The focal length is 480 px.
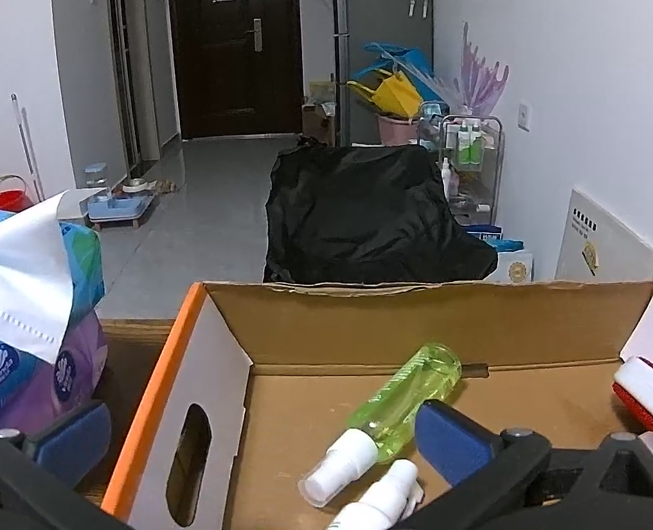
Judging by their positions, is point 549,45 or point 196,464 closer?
point 196,464

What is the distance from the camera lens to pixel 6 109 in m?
2.014

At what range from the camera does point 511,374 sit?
311mm

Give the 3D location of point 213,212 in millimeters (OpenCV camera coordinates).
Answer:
(-631, -299, 2638)

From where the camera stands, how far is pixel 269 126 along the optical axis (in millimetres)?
4354

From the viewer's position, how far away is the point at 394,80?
2285mm

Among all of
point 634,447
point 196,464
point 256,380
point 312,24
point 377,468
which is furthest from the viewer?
point 312,24

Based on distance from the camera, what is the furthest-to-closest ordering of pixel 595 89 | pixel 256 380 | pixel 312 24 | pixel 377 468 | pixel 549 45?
1. pixel 312 24
2. pixel 549 45
3. pixel 595 89
4. pixel 256 380
5. pixel 377 468

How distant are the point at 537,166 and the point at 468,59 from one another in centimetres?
79.6

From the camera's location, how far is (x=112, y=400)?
28.3 cm

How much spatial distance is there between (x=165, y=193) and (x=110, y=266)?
3.241 ft

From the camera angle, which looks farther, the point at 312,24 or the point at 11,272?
the point at 312,24

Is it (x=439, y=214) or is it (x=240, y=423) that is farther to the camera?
(x=439, y=214)

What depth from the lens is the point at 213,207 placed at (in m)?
2.693

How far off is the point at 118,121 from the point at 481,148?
2.372 m

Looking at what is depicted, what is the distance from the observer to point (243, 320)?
293mm

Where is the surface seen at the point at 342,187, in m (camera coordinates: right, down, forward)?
(0.045, -0.211, 1.313)

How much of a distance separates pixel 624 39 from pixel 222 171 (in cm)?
282.3

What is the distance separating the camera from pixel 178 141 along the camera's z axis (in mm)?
4204

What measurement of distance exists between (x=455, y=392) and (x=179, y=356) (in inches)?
6.91

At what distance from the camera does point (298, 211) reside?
1.268 meters

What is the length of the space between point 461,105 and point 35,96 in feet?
6.796

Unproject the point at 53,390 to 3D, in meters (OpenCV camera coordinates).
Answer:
(-0.147, 0.068, 0.224)
